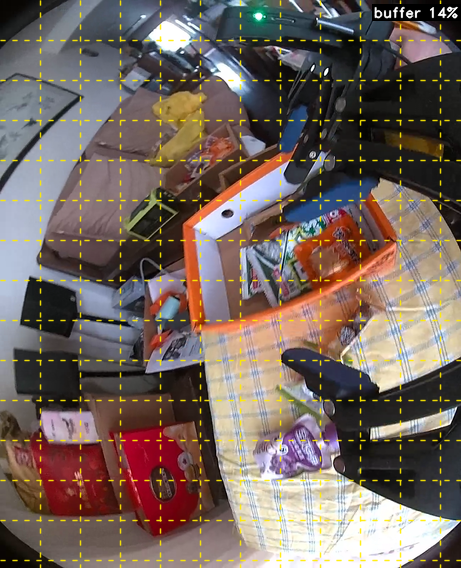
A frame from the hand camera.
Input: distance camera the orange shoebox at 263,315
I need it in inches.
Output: ~8.5 inches
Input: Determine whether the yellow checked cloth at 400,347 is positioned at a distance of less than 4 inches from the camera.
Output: no
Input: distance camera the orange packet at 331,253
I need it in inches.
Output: ~8.4 inches
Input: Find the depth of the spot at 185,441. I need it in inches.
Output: ~19.2 inches
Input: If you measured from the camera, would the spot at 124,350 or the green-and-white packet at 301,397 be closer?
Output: the green-and-white packet at 301,397
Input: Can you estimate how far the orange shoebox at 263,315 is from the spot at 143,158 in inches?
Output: ~49.3 inches
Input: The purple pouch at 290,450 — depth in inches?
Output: ~7.8 inches
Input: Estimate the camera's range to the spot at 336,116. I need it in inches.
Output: ~3.6 inches
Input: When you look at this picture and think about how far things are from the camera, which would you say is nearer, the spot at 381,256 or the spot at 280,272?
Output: the spot at 381,256
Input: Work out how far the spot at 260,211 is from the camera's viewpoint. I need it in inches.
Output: ~13.2 inches
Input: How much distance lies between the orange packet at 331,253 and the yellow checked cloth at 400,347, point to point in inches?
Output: ~5.1 inches
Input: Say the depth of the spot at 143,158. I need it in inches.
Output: ~41.5 inches
